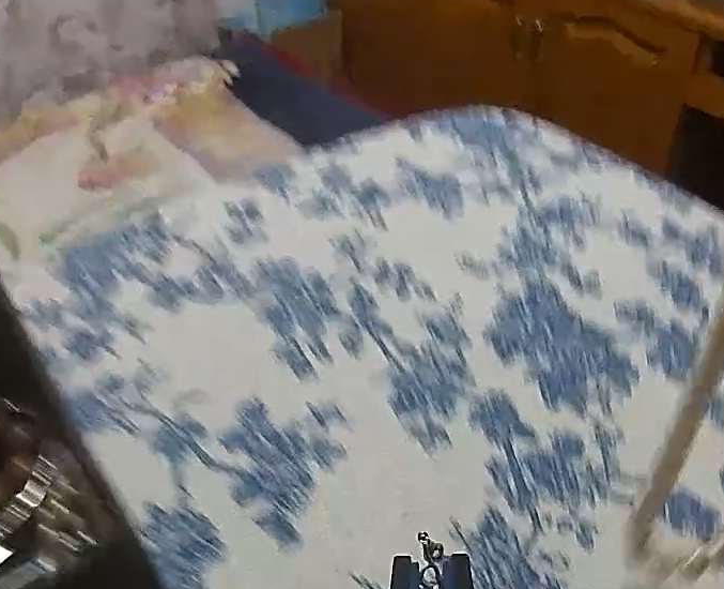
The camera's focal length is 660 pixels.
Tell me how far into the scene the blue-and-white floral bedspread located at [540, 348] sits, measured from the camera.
The camera is 23.5 centimeters from the blue-and-white floral bedspread located at [540, 348].
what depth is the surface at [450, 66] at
Maybe 157.0 centimeters.
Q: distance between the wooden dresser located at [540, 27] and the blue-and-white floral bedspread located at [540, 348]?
approx 129.1 centimeters
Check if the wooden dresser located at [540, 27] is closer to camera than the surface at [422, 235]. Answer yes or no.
no
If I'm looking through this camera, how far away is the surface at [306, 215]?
It's 30.7 centimeters away.
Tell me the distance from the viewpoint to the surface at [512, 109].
Roughly 146.9 centimeters.
